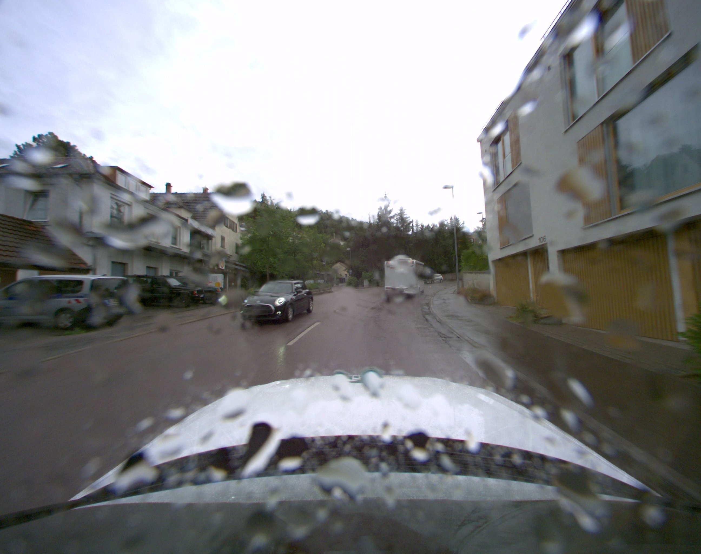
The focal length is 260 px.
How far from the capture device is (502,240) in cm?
1216

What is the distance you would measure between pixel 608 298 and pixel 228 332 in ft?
33.1

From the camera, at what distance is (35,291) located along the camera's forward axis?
7.76 metres

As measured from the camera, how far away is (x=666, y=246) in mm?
5326

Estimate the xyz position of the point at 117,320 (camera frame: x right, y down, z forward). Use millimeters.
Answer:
(-8305, 1536, 9153)

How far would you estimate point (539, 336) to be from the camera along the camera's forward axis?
6293 mm

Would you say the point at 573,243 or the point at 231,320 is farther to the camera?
the point at 231,320

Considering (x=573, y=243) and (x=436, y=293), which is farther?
(x=436, y=293)

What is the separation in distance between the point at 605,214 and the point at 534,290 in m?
4.64

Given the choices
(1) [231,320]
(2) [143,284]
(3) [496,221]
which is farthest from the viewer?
(2) [143,284]

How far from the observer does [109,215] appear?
1547 centimetres

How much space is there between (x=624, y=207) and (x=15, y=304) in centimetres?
1642

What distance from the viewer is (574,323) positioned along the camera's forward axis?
25.0 ft

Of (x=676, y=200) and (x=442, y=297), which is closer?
(x=676, y=200)

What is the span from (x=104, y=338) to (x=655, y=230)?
1569 cm

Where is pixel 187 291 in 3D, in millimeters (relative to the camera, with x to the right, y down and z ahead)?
(-9475, 872, 14840)

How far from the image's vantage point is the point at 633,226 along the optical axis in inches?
222

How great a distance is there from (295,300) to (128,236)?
1412cm

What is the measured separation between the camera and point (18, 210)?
13.4 meters

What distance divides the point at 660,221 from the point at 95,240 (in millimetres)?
21758

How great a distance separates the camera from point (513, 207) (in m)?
11.1

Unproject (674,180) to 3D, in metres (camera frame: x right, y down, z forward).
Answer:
(6.13, -1.80, 5.05)

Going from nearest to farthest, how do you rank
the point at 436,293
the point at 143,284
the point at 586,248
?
the point at 586,248 → the point at 143,284 → the point at 436,293
